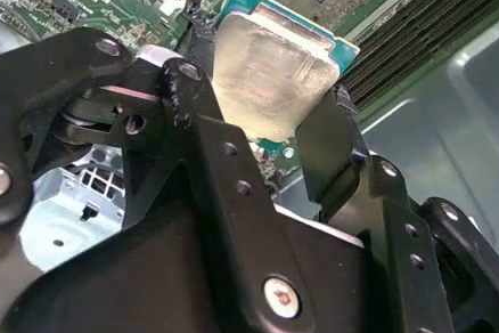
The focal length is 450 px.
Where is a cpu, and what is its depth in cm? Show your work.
Position in the image: (266, 67)
Endpoints: (214, 43), (317, 99)
Size in the image = sqrt((317 - 214)**2 + (99 - 43)**2) = 117 px
True size ~ 3.9 cm
Distance from the camera = focal length * true size / size in the image = 450 * 3.9 / 117 = 15.0 cm
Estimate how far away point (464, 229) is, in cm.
10.6
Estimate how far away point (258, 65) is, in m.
0.144
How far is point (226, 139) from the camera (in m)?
0.089
